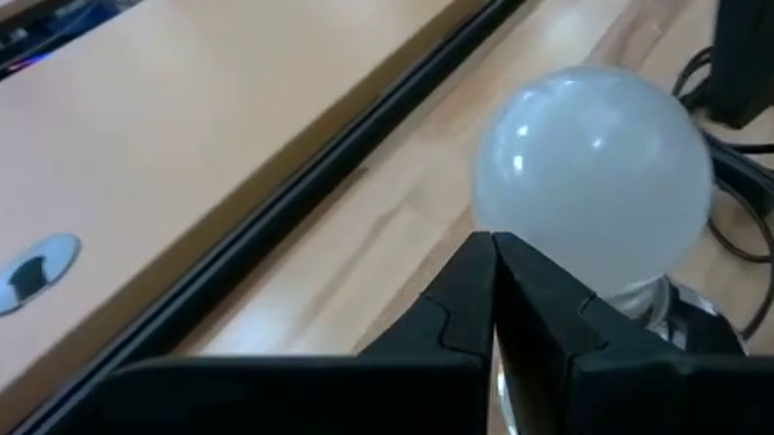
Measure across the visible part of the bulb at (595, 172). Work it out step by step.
Real size ~ 5.6 cm
Edges: (497, 115), (700, 233)
Size in the image = sqrt((700 - 497)**2 + (233 - 115)**2) = 235 px
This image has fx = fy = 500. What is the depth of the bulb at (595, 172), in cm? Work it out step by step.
Depth = focal length * real size / size in the image = 500 * 5.6 / 235 = 11.9 cm
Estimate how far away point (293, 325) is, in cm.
28.1
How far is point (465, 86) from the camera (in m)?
0.41
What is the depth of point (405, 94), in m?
0.40
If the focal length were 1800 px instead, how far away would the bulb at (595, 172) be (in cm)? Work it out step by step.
Depth = focal length * real size / size in the image = 1800 * 5.6 / 235 = 42.9 cm
